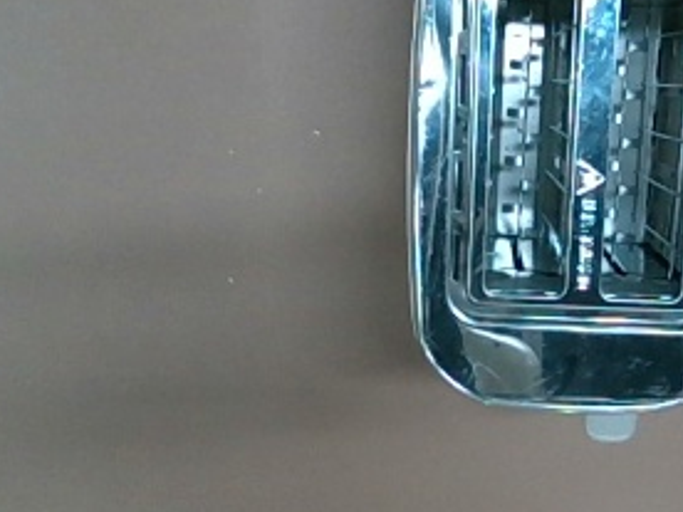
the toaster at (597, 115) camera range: 15.8 in
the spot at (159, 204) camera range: 24.4 in
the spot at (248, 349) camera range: 24.7 in
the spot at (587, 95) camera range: 15.7 in
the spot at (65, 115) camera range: 24.3 in
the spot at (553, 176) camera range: 17.0 in
